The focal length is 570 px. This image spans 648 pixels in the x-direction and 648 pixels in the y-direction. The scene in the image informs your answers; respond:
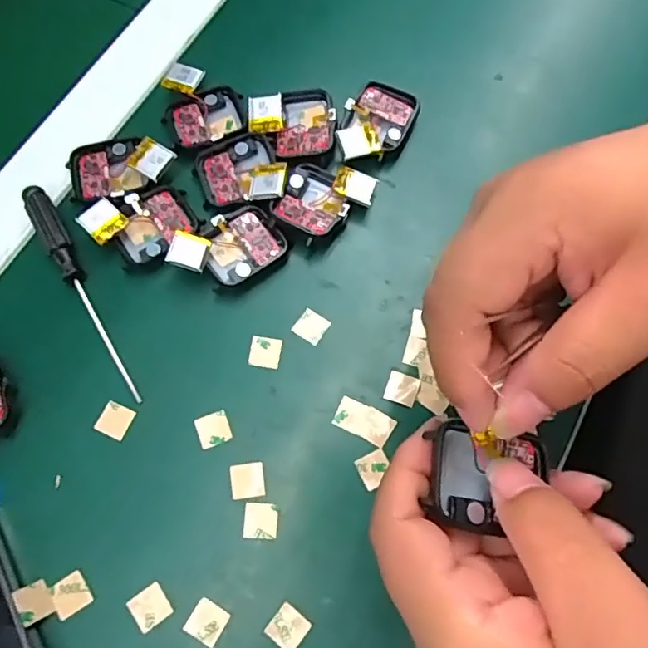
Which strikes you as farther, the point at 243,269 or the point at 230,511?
the point at 243,269

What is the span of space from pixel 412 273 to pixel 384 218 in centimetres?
3.6

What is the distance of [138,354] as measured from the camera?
0.944 ft

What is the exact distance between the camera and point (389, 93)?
0.33 metres

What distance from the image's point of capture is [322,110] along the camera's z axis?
12.96 inches

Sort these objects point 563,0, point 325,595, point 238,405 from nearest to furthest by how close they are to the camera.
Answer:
point 325,595 → point 238,405 → point 563,0

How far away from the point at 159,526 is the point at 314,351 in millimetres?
110

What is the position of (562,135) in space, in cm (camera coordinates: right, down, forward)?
(14.5, -11.4, 34.4)

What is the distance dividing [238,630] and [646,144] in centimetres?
24.5

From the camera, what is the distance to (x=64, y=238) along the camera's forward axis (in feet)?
0.98

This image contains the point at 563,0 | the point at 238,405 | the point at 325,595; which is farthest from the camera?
the point at 563,0

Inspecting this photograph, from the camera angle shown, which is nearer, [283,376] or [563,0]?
[283,376]

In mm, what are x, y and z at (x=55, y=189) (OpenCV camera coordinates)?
(-149, -75, 313)

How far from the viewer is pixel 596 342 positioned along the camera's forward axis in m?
0.17

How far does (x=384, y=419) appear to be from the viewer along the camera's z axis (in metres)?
0.28

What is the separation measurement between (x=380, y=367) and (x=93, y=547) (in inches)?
6.23

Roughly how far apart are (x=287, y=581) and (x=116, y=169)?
9.22 inches

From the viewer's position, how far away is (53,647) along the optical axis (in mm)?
241

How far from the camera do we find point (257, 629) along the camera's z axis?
248 millimetres

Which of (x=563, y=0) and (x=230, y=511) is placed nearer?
(x=230, y=511)

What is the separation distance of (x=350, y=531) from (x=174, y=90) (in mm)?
259

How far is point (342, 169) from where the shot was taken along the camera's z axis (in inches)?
12.13

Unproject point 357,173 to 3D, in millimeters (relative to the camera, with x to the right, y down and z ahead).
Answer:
(18, -83, 310)
